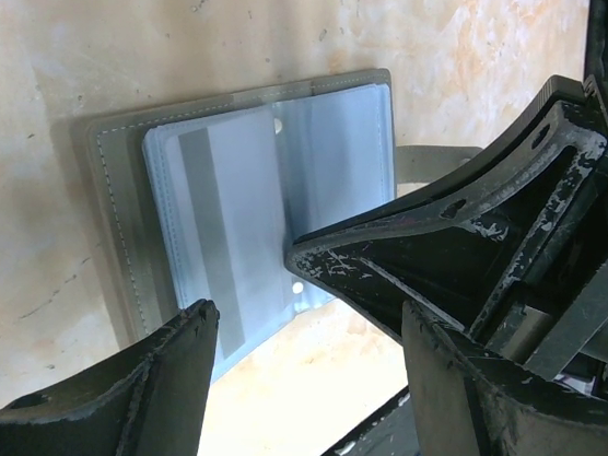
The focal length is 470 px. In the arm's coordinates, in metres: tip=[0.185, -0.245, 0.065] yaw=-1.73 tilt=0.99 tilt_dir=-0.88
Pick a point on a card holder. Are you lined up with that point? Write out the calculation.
Card holder: pixel (267, 171)
Spot straight below the gripper: (220, 283)
Error right in the picture: about 0.025 m
Error up in the picture: about 0.042 m
Picture right, in the arm's axes = (cos(yaw), sin(yaw)) = (cos(-1.73), sin(-1.73)) = (-0.159, -0.987)
Picture up, in the arm's axes = (-sin(yaw), cos(yaw)) = (0.987, -0.159)
Move = error right * picture right + error up * picture up = 0.025 * (-0.159, -0.987) + 0.042 * (0.987, -0.159) = (0.037, -0.031) m
Target = tip + move = (0.185, -0.245) + (0.037, -0.031) = (0.222, -0.276) m
Distance to move = sqrt(0.037^2 + (-0.031)^2) = 0.048 m
Lined up (within 0.02 m)? 0.048 >= 0.02, so no
